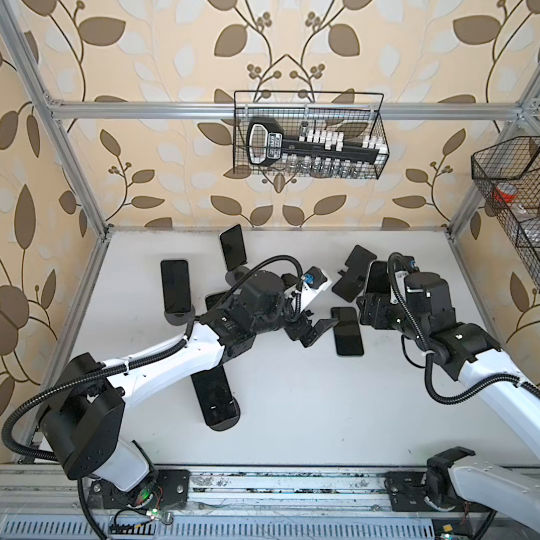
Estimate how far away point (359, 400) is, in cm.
88.3
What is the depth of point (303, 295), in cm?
66.1
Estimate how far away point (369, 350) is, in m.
0.951
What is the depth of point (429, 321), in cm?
59.2
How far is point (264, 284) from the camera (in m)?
0.606
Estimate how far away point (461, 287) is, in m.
1.085
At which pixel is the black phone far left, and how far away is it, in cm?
(177, 292), 94.8 cm
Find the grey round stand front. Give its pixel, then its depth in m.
(225, 424), 0.787 m
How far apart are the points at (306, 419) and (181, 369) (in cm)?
43.8
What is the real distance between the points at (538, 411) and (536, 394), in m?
0.020
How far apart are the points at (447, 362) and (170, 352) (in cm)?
41.1
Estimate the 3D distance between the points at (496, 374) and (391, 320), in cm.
21.0
